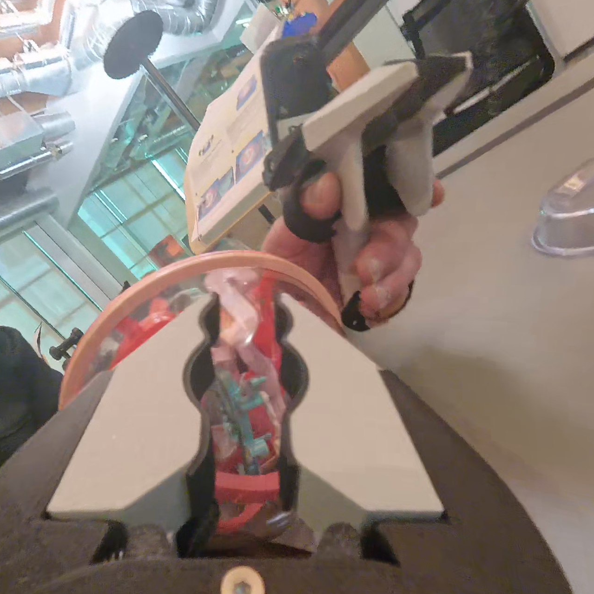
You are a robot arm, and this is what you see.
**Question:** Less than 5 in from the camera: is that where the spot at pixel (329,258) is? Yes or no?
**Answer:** no

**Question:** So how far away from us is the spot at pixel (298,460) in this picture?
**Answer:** 2.7 in

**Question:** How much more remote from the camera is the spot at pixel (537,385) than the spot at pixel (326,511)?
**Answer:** 4.9 in

